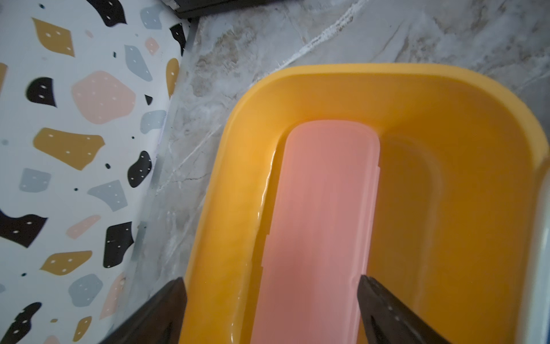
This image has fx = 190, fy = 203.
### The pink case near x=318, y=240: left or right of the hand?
right

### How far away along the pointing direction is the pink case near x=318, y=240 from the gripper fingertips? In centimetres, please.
4.9

